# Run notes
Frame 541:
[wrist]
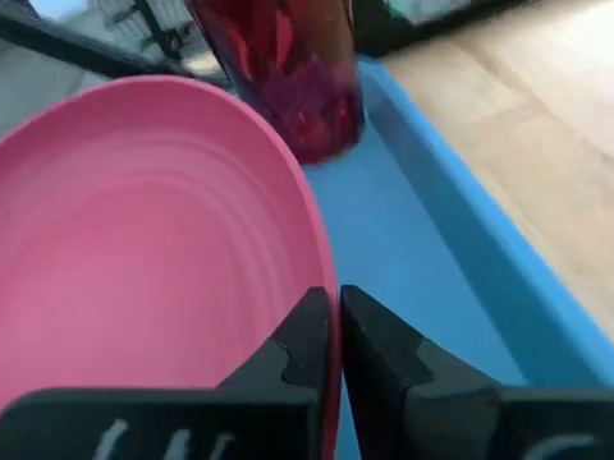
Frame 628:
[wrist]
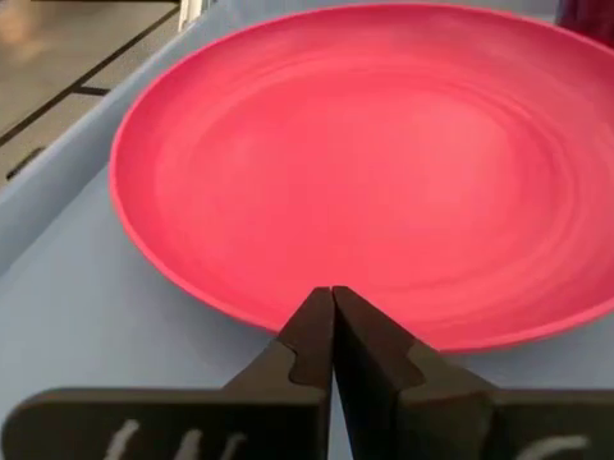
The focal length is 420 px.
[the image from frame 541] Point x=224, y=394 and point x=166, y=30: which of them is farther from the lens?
point x=166, y=30
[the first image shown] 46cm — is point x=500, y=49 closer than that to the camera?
yes
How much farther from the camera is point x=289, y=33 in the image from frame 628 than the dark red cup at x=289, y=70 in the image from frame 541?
3.9cm
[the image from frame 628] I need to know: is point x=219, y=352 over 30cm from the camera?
no
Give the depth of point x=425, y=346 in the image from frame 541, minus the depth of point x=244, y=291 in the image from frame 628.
-8.8cm
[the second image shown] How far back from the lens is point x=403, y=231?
18.2cm
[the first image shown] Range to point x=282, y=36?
20.5cm
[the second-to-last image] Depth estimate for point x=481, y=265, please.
16.3cm
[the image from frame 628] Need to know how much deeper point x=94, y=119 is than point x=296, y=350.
17.0cm
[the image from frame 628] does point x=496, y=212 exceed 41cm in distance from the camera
no
